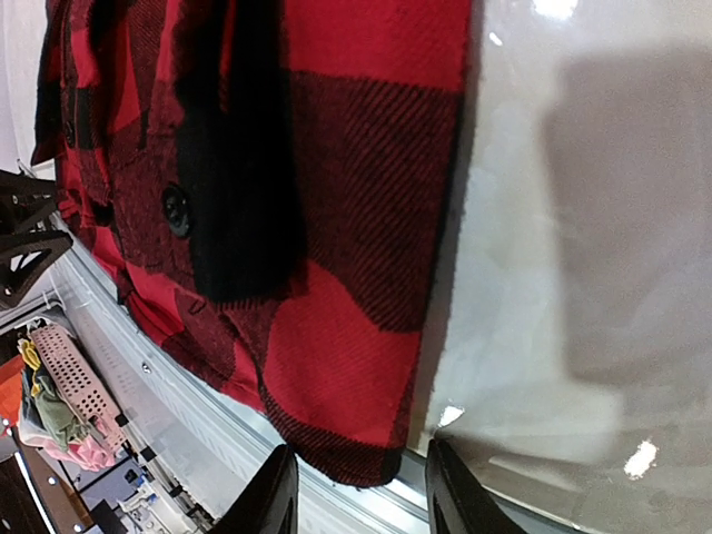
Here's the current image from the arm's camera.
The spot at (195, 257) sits 8 cm from the camera.
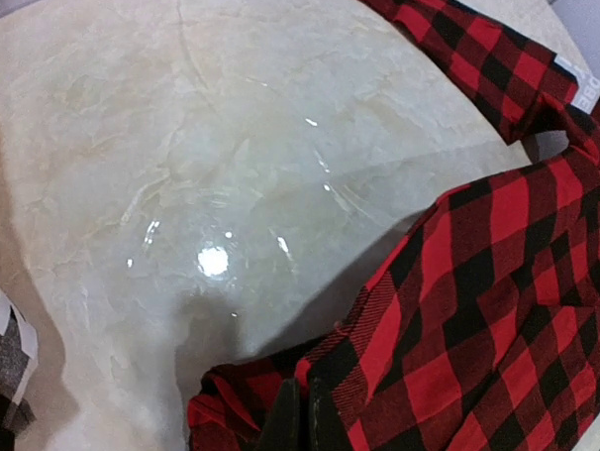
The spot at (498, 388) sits 22 cm from the camera.
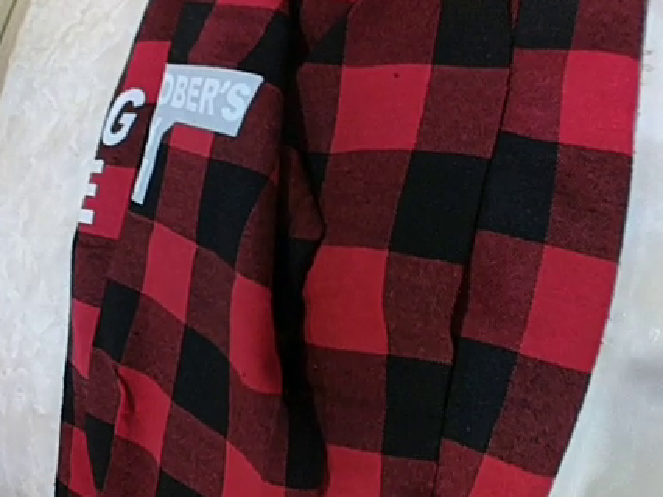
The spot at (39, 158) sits 34 cm from the camera.
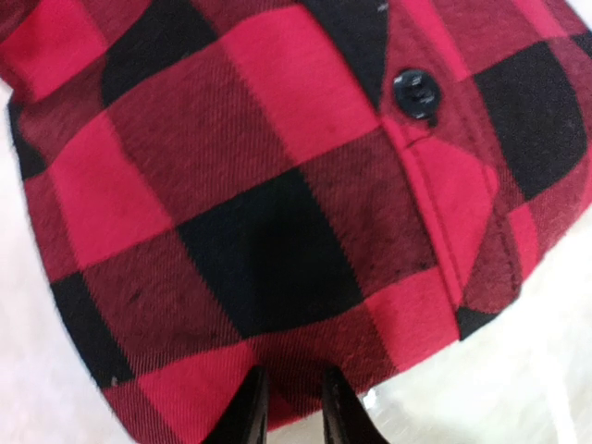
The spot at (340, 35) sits 8 cm from the camera.
